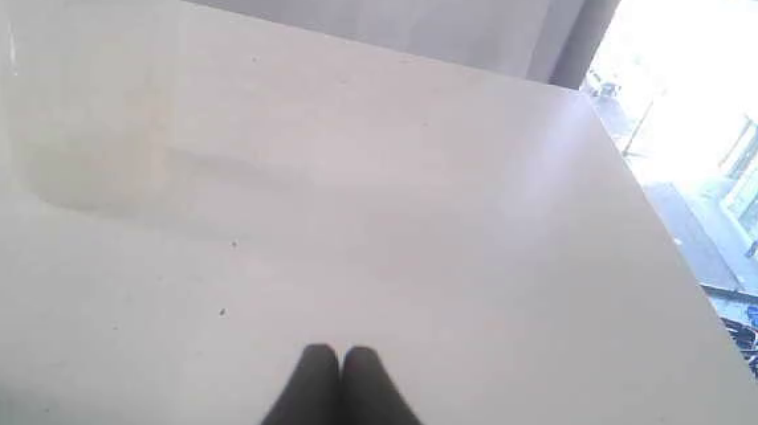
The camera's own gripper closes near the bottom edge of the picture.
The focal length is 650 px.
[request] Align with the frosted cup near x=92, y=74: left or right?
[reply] left
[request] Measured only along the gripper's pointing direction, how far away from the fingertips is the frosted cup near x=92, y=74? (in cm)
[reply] 23.7 centimeters
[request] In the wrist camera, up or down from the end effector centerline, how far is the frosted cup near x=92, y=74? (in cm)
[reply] up 3.6 centimeters
